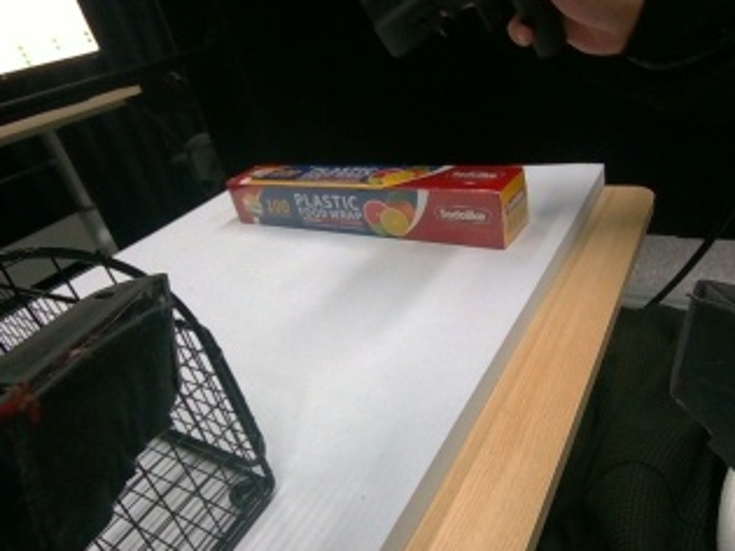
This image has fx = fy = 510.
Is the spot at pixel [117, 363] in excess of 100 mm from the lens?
Nope
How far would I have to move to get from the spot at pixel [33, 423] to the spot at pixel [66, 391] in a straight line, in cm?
0.6 cm
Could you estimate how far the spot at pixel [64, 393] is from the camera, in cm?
6.4 cm
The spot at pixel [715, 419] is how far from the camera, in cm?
8.2 cm
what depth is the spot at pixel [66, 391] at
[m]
0.065 m
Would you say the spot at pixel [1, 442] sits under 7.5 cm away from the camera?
Yep
